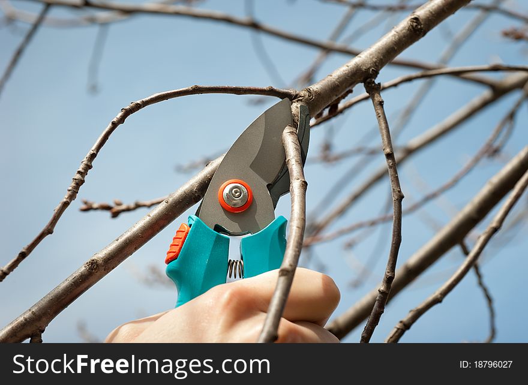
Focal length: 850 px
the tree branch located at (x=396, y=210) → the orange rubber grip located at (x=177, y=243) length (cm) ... 10
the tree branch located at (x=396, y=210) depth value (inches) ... 14
